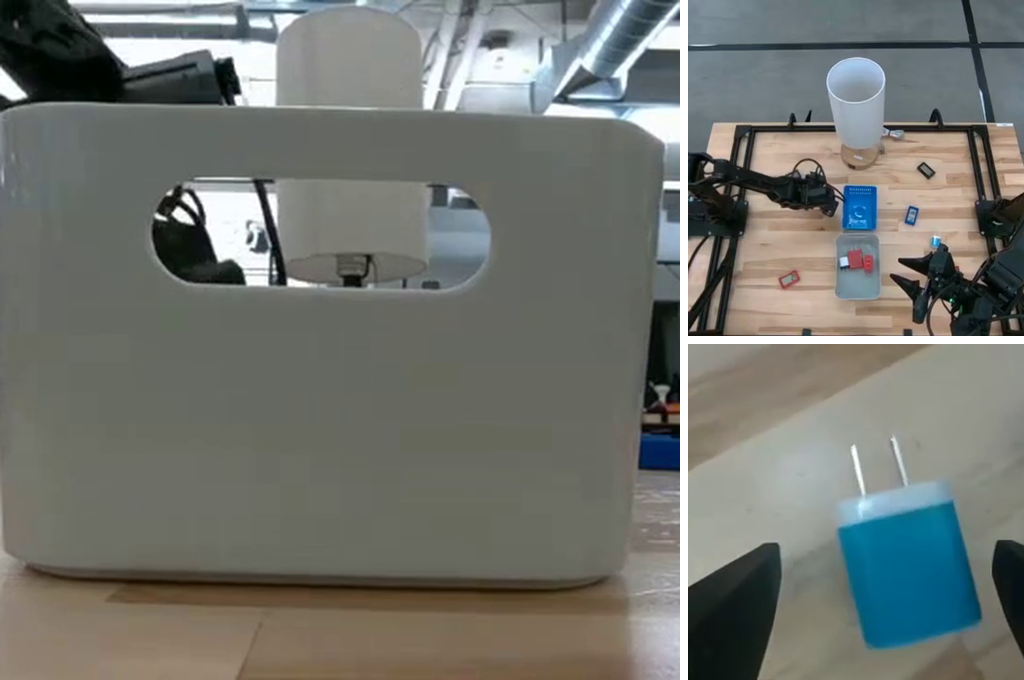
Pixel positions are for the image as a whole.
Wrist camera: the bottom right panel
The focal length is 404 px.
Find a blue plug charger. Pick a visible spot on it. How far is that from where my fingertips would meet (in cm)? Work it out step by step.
Where the fingertips would meet: pixel (893, 560), depth ≈ 11.0 cm
Blue plug charger: pixel (909, 566), depth ≈ 10.3 cm
Ahead = object depth − fingertip depth = 10.3 − 11.0 = -0.7 cm
Right of the fingertips ≈ 0.4 cm
Down from the fingertips ≈ 0.1 cm
Total distance = √(ahead² + right² + down²) = √((-0.7)² + 0.4² + 0.1²) = 0.8 cm
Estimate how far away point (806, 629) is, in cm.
13.0
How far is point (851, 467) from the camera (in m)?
0.138
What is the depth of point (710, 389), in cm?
14.1
